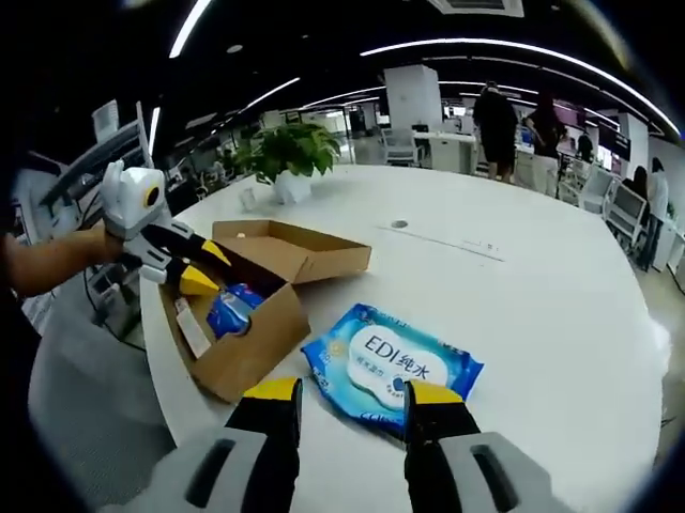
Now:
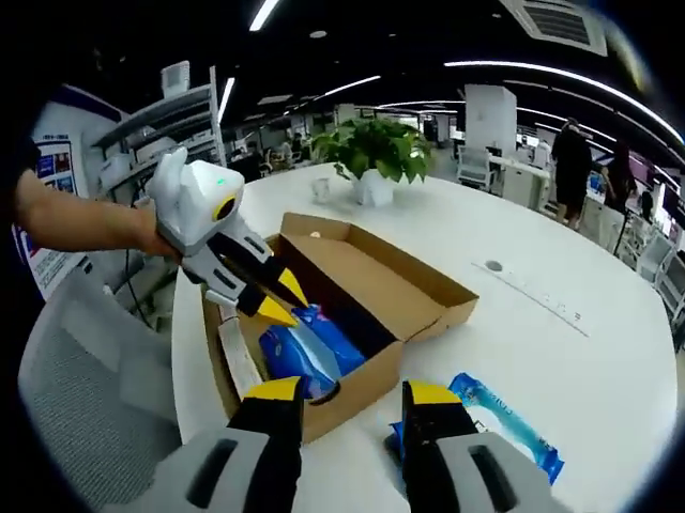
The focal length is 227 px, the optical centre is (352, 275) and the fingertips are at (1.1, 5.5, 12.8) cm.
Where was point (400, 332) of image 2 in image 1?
[289, 277]
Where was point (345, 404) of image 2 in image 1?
[263, 337]
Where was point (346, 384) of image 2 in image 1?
[255, 318]
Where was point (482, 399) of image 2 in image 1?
[377, 319]
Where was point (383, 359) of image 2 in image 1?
[279, 296]
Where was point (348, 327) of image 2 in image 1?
[265, 291]
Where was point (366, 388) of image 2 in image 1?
[276, 323]
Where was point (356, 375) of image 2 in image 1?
[261, 310]
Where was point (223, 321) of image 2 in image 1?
[178, 312]
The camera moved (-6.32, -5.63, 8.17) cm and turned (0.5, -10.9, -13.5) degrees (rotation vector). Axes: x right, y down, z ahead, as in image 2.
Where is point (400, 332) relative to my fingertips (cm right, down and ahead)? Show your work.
Same point in image 1: (289, 277)
Lens distortion: small
With the camera's turn undone = (289, 277) rotated by (-0.5, 10.9, 13.5) degrees = (334, 270)
Disparity in x = 334 - 400 = -66 px
Pixels from centre = 334 - 352 = -18 px
Depth = (focal length · move right - pixels from centre · move ahead) / disparity = (227 · (-6.32) - (-18) · 8.17) / (-66) = (-1434.64 - (-147.06)) / (-66) = -1287.58 / (-66) = 19.5 cm
Right of the camera ≈ 4.3 cm
Down from the camera ≈ 5.1 cm
From the fingertips = (right, down, depth) - fingertips = (4.3, 5.1, 19.5) - (1.1, 5.5, 12.8) = (3.2, -0.4, 6.7) cm
If I closed now, would that point be between the fingertips? no
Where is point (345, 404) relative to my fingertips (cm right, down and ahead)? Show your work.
Same point in image 1: (263, 337)
Lens distortion: too large to triangulate
Depth by eye ≈ 17.3 cm
Right of the camera ≈ -0.6 cm
Down from the camera ≈ 11.2 cm
From the fingertips = (right, down, depth) - fingertips = (-0.6, 11.2, 17.3) - (1.1, 5.5, 12.8) = (-1.7, 5.7, 4.5) cm
If I closed now, would that point be between the fingertips? no
